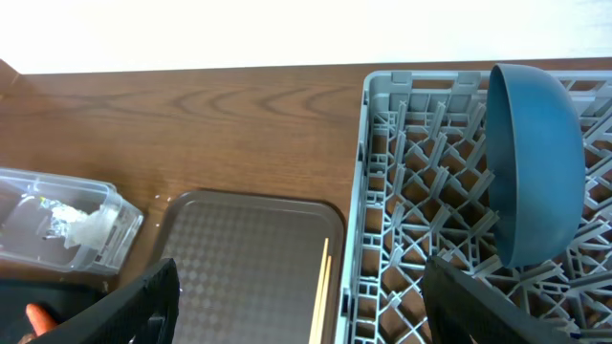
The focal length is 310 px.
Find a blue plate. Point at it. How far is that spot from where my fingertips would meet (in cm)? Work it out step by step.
Where the fingertips would meet: at (302, 284), depth ≈ 9.5 cm
Blue plate: at (532, 127), depth ≈ 22.7 cm
Ahead = object depth - fingertip depth = 22.7 - 9.5 = 13.2 cm
Right of the fingertips ≈ 16.9 cm
Down from the fingertips ≈ -6.6 cm
Distance = sqrt(ahead^2 + right^2 + down^2) = sqrt(13.2^2 + 16.9^2 + (-6.6)^2) = 22.4 cm
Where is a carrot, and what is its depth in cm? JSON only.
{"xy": [39, 324], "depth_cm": 45.6}
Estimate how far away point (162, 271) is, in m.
0.082
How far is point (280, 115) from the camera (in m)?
0.600
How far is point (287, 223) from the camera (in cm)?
48.6
